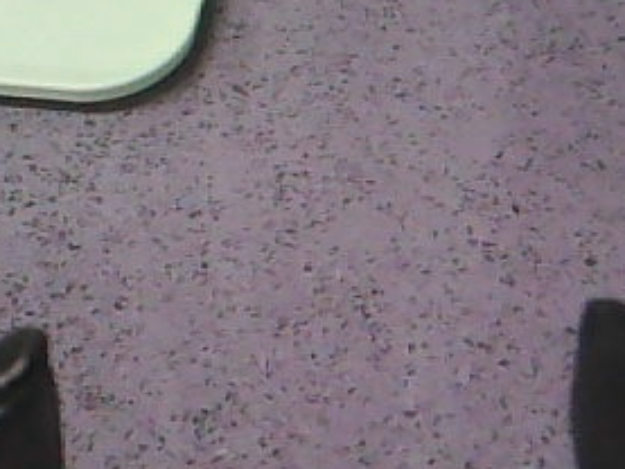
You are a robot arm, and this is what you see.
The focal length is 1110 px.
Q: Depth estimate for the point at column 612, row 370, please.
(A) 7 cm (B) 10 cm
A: B
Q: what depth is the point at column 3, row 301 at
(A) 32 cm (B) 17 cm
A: A
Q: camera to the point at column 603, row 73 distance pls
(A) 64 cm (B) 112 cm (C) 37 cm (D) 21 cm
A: C
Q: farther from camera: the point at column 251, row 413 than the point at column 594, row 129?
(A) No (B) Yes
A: A
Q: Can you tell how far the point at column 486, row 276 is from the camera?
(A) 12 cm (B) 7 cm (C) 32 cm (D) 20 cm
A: C
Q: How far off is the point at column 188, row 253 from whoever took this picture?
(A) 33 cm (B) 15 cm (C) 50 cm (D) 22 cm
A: A
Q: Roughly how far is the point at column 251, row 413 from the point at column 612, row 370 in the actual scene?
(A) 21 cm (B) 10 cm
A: A
